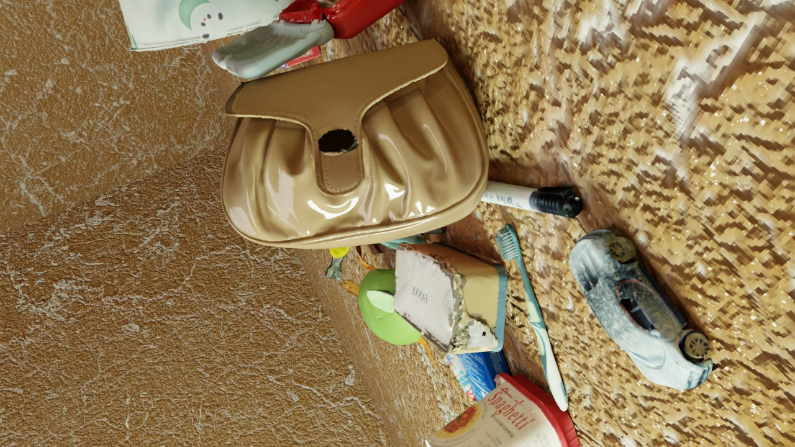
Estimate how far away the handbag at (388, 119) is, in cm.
43.4
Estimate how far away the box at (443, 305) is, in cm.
59.5
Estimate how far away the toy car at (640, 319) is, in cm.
33.9
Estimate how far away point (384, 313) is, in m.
0.81
